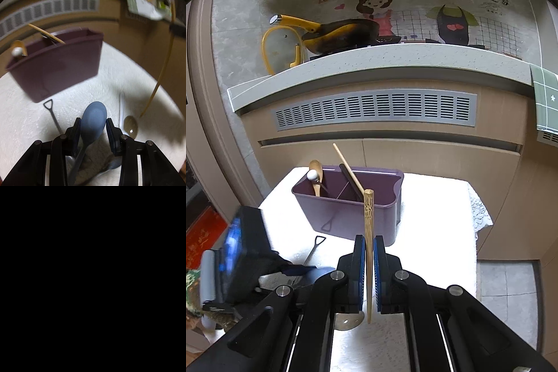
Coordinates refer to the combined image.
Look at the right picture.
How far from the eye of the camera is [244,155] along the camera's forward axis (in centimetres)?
57.6

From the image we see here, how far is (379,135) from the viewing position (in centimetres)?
45.8

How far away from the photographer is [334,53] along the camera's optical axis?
519mm

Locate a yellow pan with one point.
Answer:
(338, 34)

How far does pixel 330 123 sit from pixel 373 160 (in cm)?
16.2

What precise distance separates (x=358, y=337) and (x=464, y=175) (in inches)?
17.41

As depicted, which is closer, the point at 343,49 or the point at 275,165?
the point at 343,49

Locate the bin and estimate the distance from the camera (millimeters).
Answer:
(347,208), 265 millimeters

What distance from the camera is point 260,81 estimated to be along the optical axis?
0.560m

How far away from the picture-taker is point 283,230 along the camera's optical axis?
1.177 ft

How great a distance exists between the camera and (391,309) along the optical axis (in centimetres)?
6.2

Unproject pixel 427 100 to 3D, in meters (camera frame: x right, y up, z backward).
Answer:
(0.127, 0.196, -0.354)

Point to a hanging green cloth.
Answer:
(550, 100)

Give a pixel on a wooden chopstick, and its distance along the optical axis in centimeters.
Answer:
[368,223], 11.5 centimeters

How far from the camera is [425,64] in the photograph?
0.936 feet

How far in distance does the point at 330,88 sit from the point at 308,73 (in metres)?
0.074

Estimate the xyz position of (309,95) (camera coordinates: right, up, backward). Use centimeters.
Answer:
(-17.4, 25.5, -42.3)

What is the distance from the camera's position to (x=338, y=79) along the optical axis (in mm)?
377

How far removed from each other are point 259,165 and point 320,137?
379 millimetres

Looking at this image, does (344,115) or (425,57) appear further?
(344,115)

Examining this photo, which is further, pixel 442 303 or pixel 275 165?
pixel 275 165

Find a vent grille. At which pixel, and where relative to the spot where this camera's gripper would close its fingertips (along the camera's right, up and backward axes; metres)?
[375, 108], offset (0.011, 0.232, -0.276)
